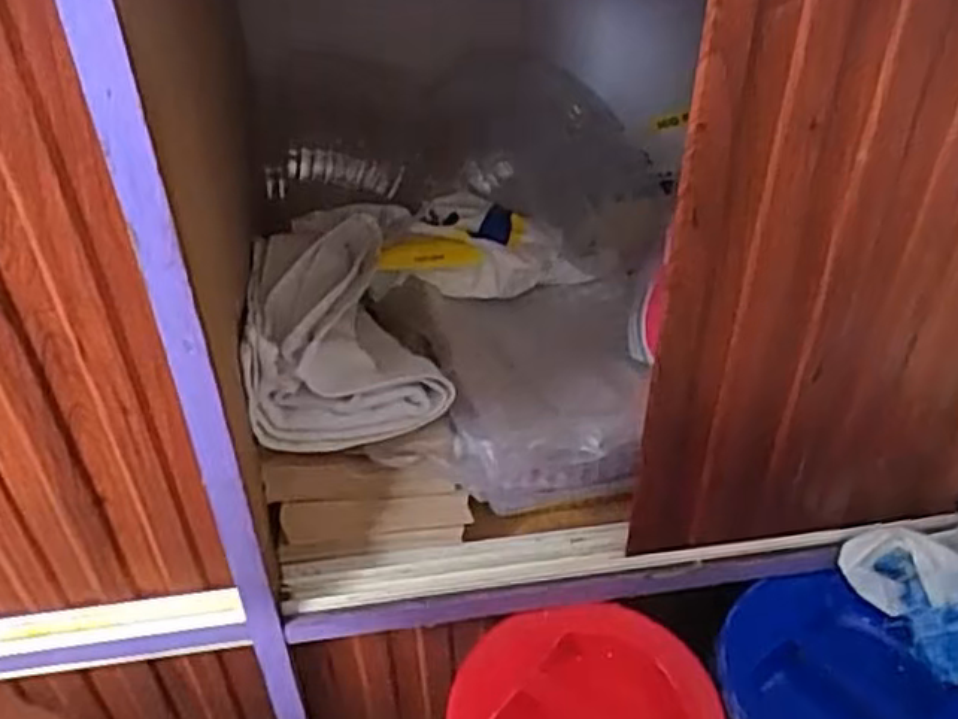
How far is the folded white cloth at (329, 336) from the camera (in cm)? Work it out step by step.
Edges: (353, 213), (353, 448)
Physical size ≈ 14.8 cm
Apparent size = 448 − 213 = 235 px
Focal length ≈ 950 px
Depth = focal length × physical size / apparent size = 950 × 14.8 / 235 = 59.8 cm
